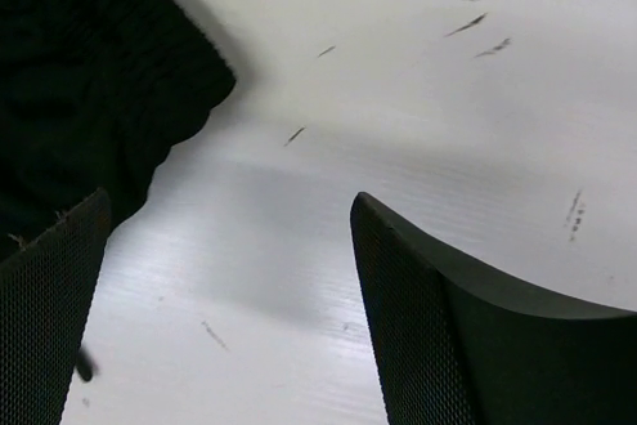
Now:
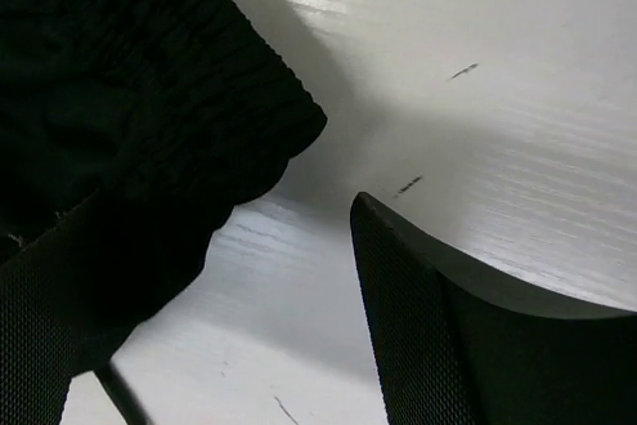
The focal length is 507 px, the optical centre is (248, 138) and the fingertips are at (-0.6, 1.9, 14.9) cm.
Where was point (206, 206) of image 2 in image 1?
[152, 147]
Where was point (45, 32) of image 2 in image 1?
[18, 25]
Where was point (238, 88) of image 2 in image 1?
[175, 55]
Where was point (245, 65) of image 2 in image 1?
[179, 38]
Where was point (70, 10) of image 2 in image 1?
[40, 7]
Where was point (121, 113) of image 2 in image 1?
[82, 84]
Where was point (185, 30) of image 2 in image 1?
[136, 16]
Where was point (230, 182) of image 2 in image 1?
[171, 126]
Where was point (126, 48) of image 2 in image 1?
[88, 33]
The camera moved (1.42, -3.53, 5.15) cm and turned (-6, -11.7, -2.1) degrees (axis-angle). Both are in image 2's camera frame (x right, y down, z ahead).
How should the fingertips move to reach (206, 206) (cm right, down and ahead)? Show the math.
Same point in image 1: (152, 147)
Lens distortion: small
With the camera's turn undone = (152, 147) rotated by (6, 11.7, 2.1) degrees = (257, 92)
Parallax in y = 92 − 206 = -114 px
Pixels from centre = 92 − 138 = -46 px
Depth = (focal length × move down − pixels from centre × move ahead) ÷ parallax = (507 × (-3.53) − (-46) × 5.15) ÷ (-114) = (-1789.71 − (-236.9)) ÷ (-114) = -1552.81 ÷ (-114) = 13.6 cm
Right of the camera = (x − centre x) × depth ÷ focal length = (206 − 248) × 13.6 ÷ 507 = -1.1 cm
Down from the camera = (y − centre y) × depth ÷ focal length = (206 − 138) × 13.6 ÷ 507 = 1.8 cm
From the fingertips = (right, down, depth) − fingertips = (-1.1, 1.8, 13.6) − (-0.6, 1.9, 14.9) = (-0.5, -0.1, -1.3) cm
Between the fingers? maybe
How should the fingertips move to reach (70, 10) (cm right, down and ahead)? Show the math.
Same point in image 1: (40, 7)
Lens distortion: small
With the camera's turn undone = (40, 7) rotated by (6, 11.7, 2.1) degrees = (154, -47)
Parallax in x = 154 − 70 = 84 px
Pixels from centre = 154 − 248 = -94 px
Depth = (focal length × move right − pixels from centre × move ahead) ÷ parallax = (507 × 1.42 − (-94) × 5.15) ÷ 84 = (719.94 − (-484.1)) ÷ 84 = 1204.04 ÷ 84 = 14.3 cm
Right of the camera = (x − centre x) × depth ÷ focal length = (70 − 248) × 14.3 ÷ 507 = -5.0 cm
Down from the camera = (y − centre y) × depth ÷ focal length = (10 − 138) × 14.3 ÷ 507 = -3.6 cm
From the fingertips = (right, down, depth) − fingertips = (-5.0, -3.6, 14.3) − (-0.6, 1.9, 14.9) = (-4.4, -5.5, -0.6) cm
Between the fingers? no
